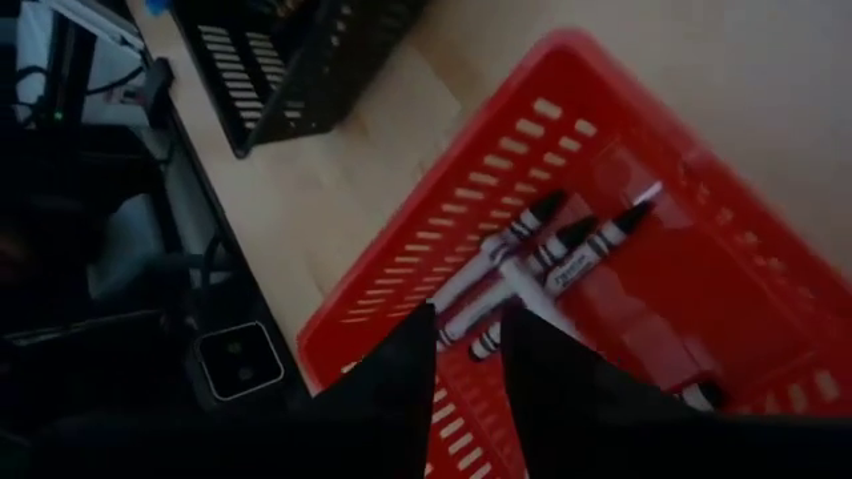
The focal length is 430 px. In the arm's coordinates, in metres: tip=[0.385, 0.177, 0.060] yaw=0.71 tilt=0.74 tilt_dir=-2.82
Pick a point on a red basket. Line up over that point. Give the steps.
Red basket: pixel (714, 301)
Spot straight below the gripper: (566, 280)
Offset right in the image: about 0.043 m
Offset up in the image: about -0.002 m
Image right, in the arm's axes = (cos(yaw), sin(yaw)) = (cos(0.71), sin(0.71)) = (0.758, 0.652)
Image up, in the arm's axes = (-sin(yaw), cos(yaw)) = (-0.652, 0.758)
Move = offset right * image right + offset up * image up = 0.043 * (0.758, 0.652) + (-0.002) * (-0.652, 0.758) = (0.034, 0.027) m
New position = tip + move = (0.385, 0.177) + (0.034, 0.027) = (0.419, 0.204) m
Length of the move = sqrt(0.034^2 + 0.027^2) = 0.043 m
Lined up before moving (within 0.02 m)? 0.043 >= 0.02, so no
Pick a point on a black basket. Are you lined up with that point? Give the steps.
Black basket: pixel (297, 99)
Spot straight below the gripper: (566, 280)
Offset right in the image: about -0.105 m
Offset up in the image: about 0.072 m
Image right, in the arm's axes = (cos(yaw), sin(yaw)) = (cos(0.71), sin(0.71)) = (0.758, 0.652)
Image up, in the arm's axes = (-sin(yaw), cos(yaw)) = (-0.652, 0.758)
Move = offset right * image right + offset up * image up = -0.105 * (0.758, 0.652) + 0.072 * (-0.652, 0.758) = (-0.127, -0.014) m
New position = tip + move = (0.385, 0.177) + (-0.127, -0.014) = (0.258, 0.163) m
Length of the move = sqrt((-0.127)^2 + (-0.014)^2) = 0.128 m
Lined up (within 0.02 m)? 0.128 >= 0.02, so no
